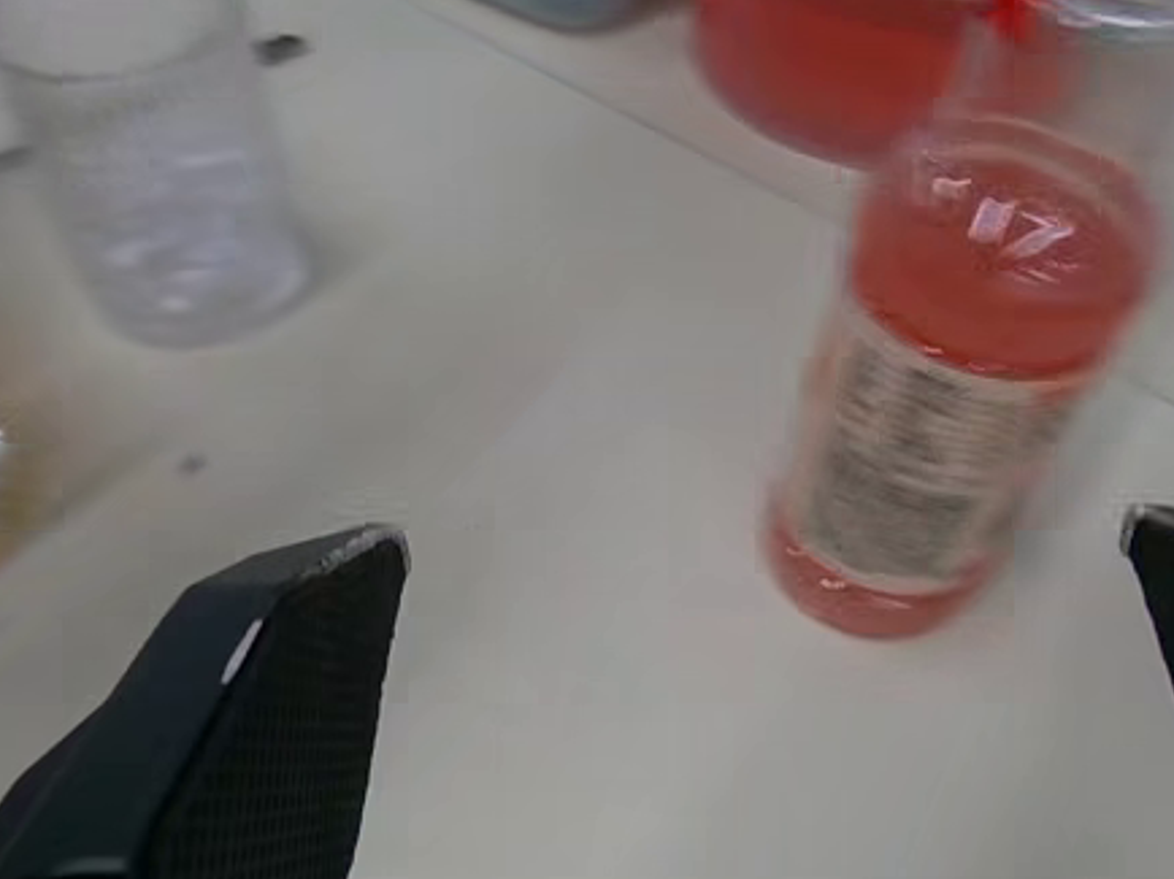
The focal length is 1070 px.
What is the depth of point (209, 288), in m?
0.320
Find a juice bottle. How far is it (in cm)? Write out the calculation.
Position in the image: (1002, 258)
Edge pixels: (887, 159), (1143, 294)
Span in pixels = √((1143 − 887)² + (294 − 159)²) = 289 px
Real span ≈ 5.6 cm
Distance = focal length × real span ÷ span in pixels = 1070 × 5.6 ÷ 289 = 20.7 cm
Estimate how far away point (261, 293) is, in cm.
33.3
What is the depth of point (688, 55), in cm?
45.2
